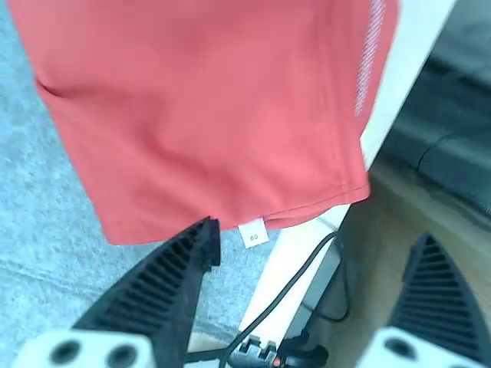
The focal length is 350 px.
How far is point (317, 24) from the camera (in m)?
0.199
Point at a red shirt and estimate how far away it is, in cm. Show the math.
Location: (207, 100)
Opposite edges: (54, 122), (367, 122)
Size in the image = 367 - 54 = 313 px
Actual size ≈ 19.2 cm
Distance from the camera = focal length · actual size / size in the image = 350 · 19.2 / 313 = 21.5 cm
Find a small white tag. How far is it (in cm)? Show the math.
Location: (252, 231)
Opposite edges: (241, 237), (265, 229)
Size in the image = √((265 - 241)² + (237 - 229)²) = 25 px
Actual size ≈ 1.8 cm
Distance from the camera = focal length · actual size / size in the image = 350 · 1.8 / 25 = 25.2 cm
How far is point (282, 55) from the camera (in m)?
0.203
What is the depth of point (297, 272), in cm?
26.1
